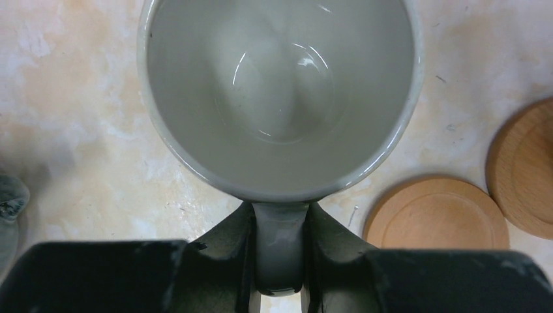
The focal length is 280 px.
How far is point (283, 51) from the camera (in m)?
0.150
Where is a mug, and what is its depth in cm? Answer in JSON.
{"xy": [281, 81], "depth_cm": 15.2}
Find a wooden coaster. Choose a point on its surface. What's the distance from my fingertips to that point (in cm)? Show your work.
Where the fingertips would meet: pixel (281, 193), depth ~ 14.9 cm
Wooden coaster: pixel (436, 213), depth ~ 17.6 cm
Ahead = object depth - fingertip depth = 17.6 - 14.9 = 2.7 cm
Right of the fingertips ~ 9.8 cm
Down from the fingertips ~ 1.7 cm
Distance = sqrt(ahead**2 + right**2 + down**2) = sqrt(2.7**2 + 9.8**2 + 1.7**2) = 10.3 cm
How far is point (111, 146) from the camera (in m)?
0.189
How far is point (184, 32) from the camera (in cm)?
11.8
